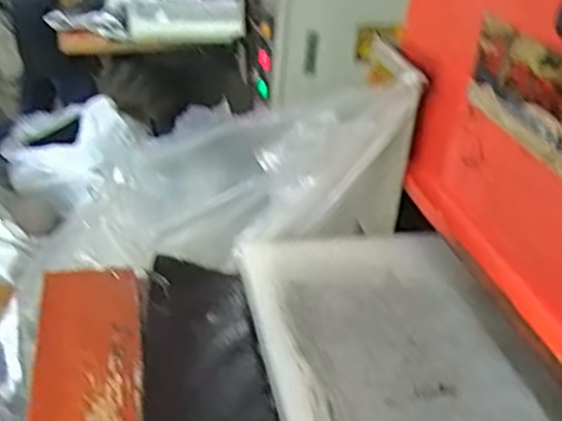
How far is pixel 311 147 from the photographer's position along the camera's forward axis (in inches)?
36.76

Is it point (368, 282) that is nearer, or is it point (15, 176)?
point (368, 282)

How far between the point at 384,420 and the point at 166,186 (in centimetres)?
68.2

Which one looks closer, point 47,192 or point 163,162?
point 163,162

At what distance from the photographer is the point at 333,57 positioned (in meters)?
1.436

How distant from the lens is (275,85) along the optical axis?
56.50 inches

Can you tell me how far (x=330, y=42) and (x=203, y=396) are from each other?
35.60 inches

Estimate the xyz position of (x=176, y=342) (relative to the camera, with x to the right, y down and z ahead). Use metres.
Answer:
(-0.113, 0.143, 0.755)

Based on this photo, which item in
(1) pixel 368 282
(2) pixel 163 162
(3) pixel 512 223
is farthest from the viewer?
(2) pixel 163 162

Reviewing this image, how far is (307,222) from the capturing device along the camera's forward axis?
0.950 metres

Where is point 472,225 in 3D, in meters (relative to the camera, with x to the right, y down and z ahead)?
(0.224, 0.017, 0.830)

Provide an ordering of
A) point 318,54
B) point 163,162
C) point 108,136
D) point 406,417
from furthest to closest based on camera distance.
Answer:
point 108,136, point 318,54, point 163,162, point 406,417

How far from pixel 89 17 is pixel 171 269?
3.670 feet

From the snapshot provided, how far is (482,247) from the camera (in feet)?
2.648

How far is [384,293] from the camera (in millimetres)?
838

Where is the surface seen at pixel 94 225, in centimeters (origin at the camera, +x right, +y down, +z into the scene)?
(-30.9, 2.4, 115.4)

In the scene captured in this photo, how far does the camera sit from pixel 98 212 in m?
1.131

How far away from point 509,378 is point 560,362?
2.66 inches

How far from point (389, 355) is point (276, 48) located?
0.832 meters

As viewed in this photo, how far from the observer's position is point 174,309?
31.63 inches

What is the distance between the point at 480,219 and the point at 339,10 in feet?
2.320

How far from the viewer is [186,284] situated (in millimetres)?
845
